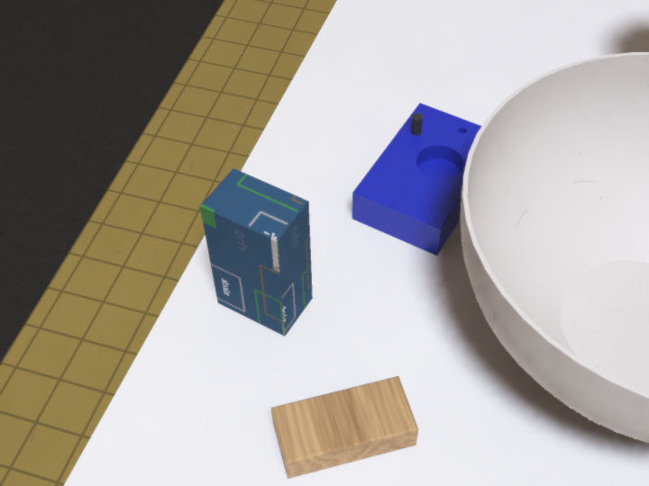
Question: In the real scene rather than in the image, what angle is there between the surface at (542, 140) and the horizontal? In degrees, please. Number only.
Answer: 68

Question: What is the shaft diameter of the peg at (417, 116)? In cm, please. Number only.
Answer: 0.5

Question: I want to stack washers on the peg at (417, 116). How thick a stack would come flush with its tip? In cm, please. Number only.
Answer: 1.0

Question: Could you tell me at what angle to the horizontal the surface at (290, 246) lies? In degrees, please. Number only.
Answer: 90

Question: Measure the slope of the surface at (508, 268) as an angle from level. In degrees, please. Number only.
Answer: 42

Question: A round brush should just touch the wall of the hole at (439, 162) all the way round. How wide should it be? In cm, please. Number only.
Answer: 2.3

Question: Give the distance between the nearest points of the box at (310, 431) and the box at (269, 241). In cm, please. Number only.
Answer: 3.9

